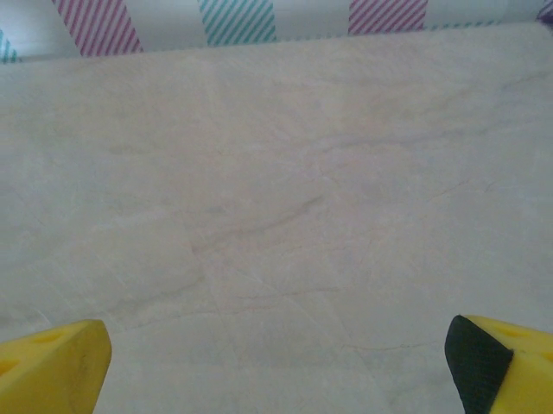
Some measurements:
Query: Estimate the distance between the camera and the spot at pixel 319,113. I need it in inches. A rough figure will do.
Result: 12
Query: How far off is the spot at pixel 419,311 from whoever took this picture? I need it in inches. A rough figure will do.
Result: 7
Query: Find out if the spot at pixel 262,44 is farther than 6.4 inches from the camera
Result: yep
